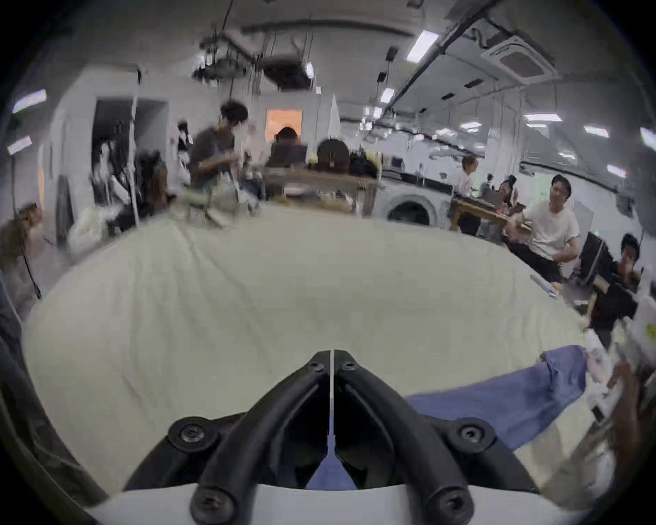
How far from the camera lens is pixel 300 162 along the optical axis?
1.452 meters

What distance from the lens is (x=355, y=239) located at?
2.143 ft

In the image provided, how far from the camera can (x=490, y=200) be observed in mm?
1474

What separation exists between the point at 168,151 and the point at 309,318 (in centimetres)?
387.2

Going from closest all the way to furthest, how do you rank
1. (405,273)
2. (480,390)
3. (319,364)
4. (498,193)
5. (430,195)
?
(319,364), (480,390), (405,273), (430,195), (498,193)

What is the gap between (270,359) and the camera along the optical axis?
0.238m

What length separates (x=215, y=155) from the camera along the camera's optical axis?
1215mm

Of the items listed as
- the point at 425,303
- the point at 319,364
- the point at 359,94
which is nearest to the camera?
the point at 319,364

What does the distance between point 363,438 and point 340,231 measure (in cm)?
67.9

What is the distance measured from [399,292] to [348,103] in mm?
7809

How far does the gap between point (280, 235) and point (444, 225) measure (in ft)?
4.294

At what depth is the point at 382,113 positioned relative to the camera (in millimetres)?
5807

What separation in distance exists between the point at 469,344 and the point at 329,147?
1279 mm

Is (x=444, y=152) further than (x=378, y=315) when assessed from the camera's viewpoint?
Yes

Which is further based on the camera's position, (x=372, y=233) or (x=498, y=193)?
(x=498, y=193)

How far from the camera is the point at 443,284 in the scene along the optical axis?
1.510ft

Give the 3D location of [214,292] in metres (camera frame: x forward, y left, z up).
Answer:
(0.329, 0.211, -0.055)

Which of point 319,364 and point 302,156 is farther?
point 302,156

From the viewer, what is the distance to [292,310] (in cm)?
32.4

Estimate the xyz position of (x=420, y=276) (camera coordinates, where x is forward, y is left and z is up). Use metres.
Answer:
(0.481, -0.242, -0.036)

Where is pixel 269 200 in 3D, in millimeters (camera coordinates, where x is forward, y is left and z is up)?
(1681, 525, 555)

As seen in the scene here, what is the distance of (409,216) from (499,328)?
1.174 metres

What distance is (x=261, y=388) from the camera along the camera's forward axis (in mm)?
199
